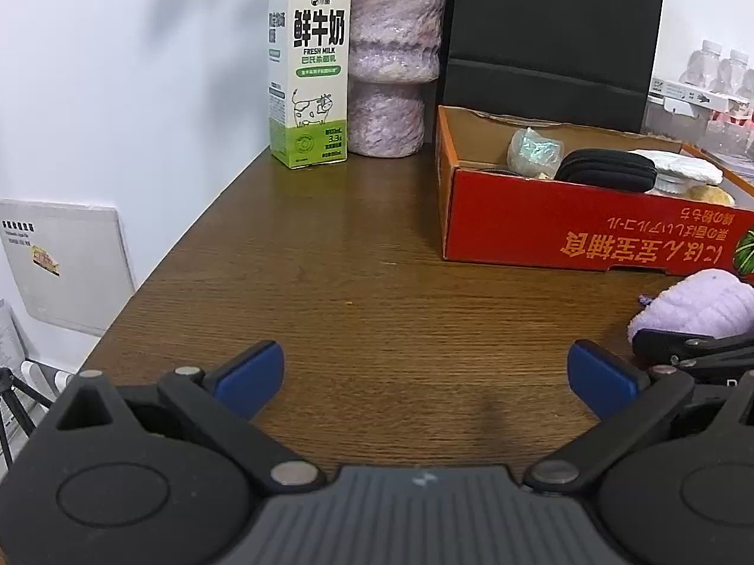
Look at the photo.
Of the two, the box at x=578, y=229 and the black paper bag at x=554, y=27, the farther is the black paper bag.
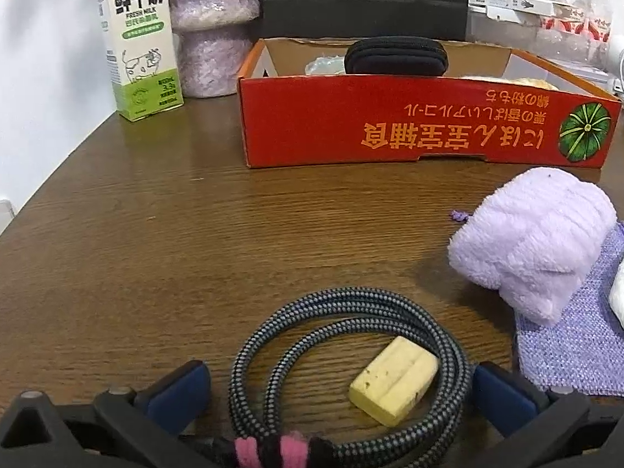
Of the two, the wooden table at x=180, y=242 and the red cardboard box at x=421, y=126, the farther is the red cardboard box.
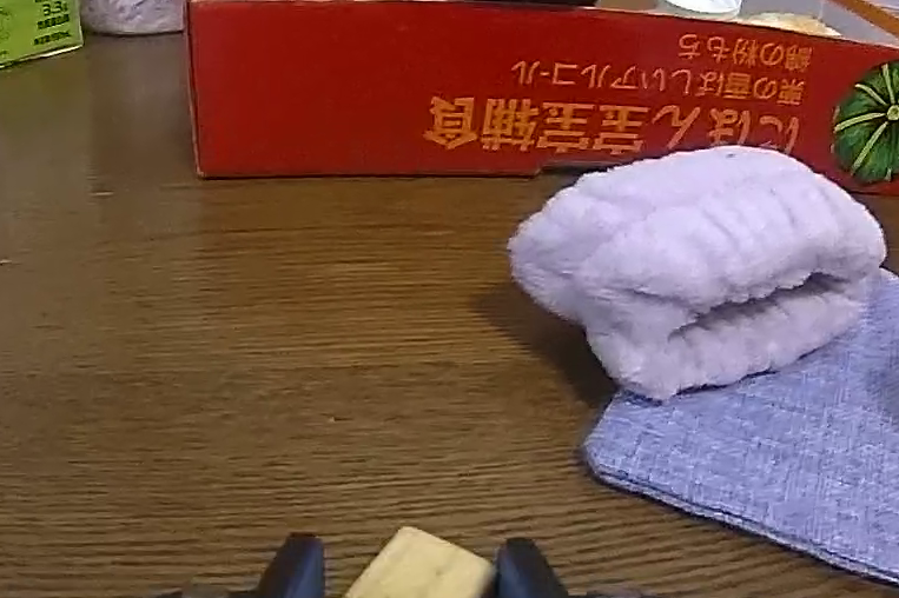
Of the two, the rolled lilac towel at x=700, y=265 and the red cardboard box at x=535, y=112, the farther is the red cardboard box.
